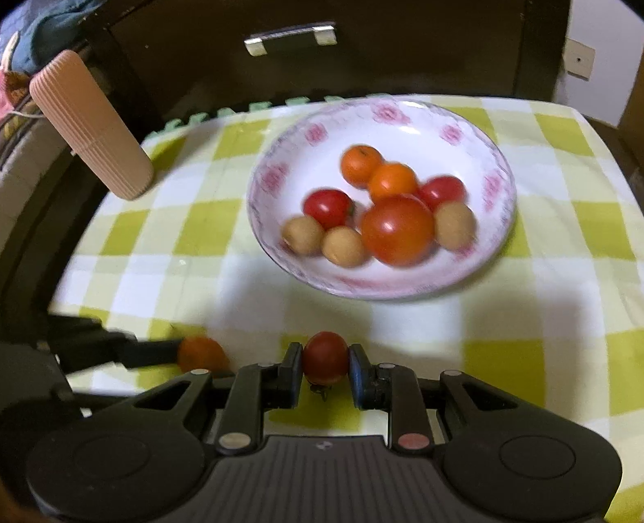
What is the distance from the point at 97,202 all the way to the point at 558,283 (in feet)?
1.570

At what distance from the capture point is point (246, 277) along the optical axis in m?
0.211

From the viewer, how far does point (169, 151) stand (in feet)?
1.039

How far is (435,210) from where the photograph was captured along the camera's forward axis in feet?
0.592

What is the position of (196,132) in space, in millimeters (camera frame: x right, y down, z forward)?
(-151, -157, 322)

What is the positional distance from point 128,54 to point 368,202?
35.3 centimetres

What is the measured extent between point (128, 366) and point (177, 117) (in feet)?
1.131

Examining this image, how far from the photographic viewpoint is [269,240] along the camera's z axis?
7.34 inches

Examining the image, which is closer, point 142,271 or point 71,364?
point 71,364

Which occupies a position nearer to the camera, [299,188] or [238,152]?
[299,188]

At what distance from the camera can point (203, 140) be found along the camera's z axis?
310 mm

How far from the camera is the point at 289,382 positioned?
0.310ft

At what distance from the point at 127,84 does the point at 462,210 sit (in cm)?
42.7

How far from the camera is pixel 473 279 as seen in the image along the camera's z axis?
0.574ft

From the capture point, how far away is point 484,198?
180 mm

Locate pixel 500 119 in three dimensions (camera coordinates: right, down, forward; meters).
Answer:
(0.168, -0.138, 0.231)

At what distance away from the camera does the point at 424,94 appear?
0.273 metres

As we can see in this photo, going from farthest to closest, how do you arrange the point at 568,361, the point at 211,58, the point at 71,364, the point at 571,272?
the point at 211,58 > the point at 571,272 > the point at 568,361 > the point at 71,364

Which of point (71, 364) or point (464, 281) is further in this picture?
point (464, 281)

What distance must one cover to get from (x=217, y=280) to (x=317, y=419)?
121mm

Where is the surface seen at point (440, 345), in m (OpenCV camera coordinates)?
(0.068, 0.048, 0.162)

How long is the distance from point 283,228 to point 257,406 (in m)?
0.128

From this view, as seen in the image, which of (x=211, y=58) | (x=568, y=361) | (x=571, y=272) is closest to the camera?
(x=568, y=361)
